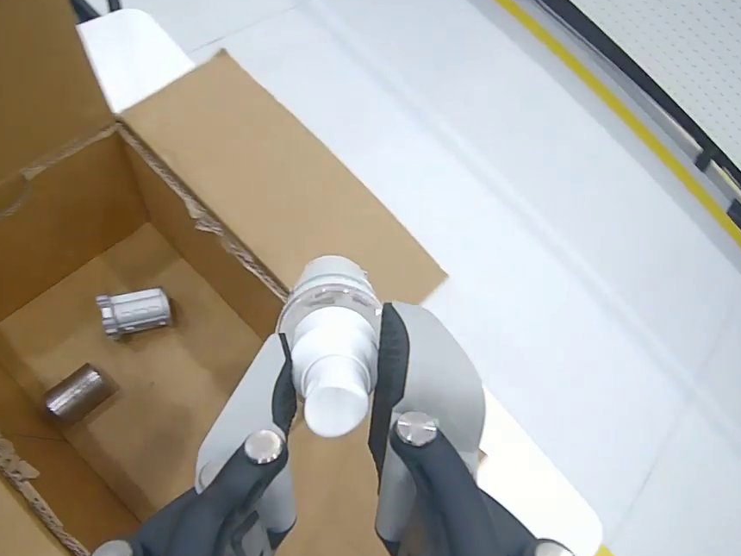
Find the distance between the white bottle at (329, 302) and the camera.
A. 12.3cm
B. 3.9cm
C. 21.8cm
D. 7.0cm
A
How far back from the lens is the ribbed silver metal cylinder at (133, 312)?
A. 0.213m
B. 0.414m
B
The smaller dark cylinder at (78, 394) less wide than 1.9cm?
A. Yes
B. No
B
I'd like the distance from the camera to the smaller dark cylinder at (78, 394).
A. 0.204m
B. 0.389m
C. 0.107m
B
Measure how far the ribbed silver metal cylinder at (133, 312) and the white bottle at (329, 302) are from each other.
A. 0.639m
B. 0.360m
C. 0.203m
B
